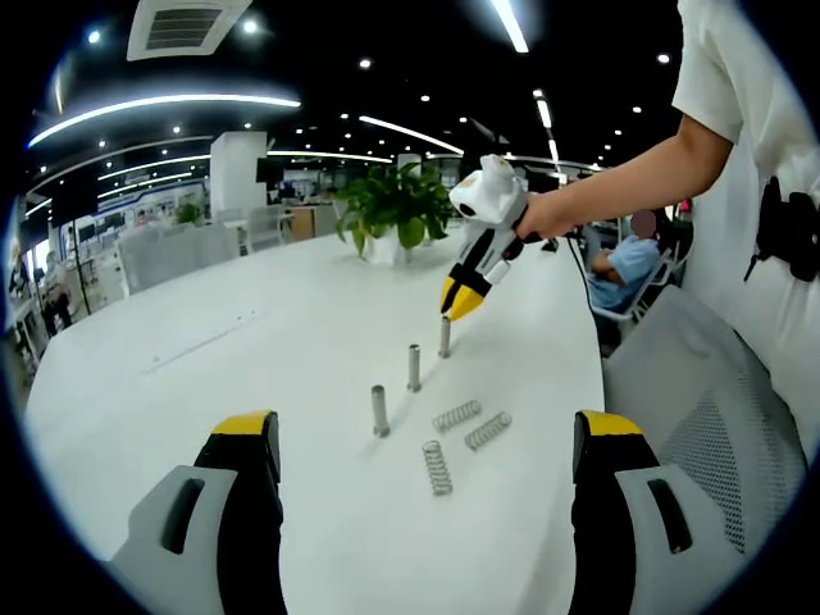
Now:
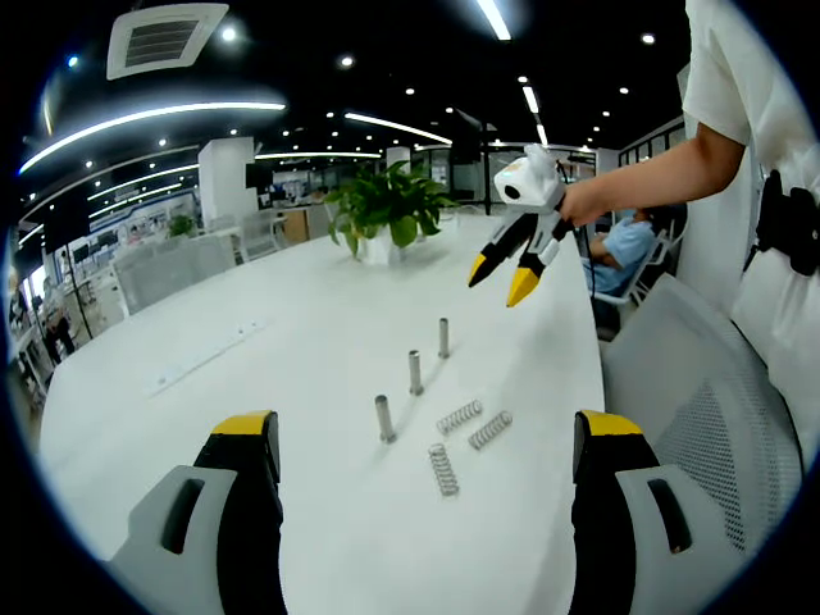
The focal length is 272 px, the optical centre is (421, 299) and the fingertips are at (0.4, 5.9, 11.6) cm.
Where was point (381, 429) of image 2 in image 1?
[375, 422]
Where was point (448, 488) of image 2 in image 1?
[441, 486]
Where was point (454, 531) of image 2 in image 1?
[445, 531]
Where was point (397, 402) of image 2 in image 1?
[394, 398]
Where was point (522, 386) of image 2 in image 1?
[521, 389]
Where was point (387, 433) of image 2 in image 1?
[381, 427]
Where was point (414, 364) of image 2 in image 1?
[414, 359]
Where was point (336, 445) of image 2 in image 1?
[328, 436]
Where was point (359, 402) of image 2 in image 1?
[355, 395]
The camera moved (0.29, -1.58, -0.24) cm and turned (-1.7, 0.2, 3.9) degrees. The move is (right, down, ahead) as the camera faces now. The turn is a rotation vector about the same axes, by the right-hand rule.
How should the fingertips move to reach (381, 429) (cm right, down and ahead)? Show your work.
Same point in image 1: (375, 422)
Lens distortion: too large to triangulate
Depth by eye: about 24.1 cm
Right of the camera: about -3.9 cm
Down from the camera: about 12.7 cm
Offset = (right, down, depth) - fingertips = (-3.9, 12.7, 24.1) - (0.4, 5.9, 11.6) = (-4.3, 6.8, 12.5) cm
Between the fingers? no
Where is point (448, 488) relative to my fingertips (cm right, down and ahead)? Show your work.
Same point in image 1: (441, 486)
Lens distortion: too large to triangulate
Depth by eye: about 19.4 cm
Right of the camera: about 2.3 cm
Down from the camera: about 16.4 cm
Offset = (right, down, depth) - fingertips = (2.3, 16.4, 19.4) - (0.4, 5.9, 11.6) = (1.9, 10.5, 7.8) cm
Between the fingers? no
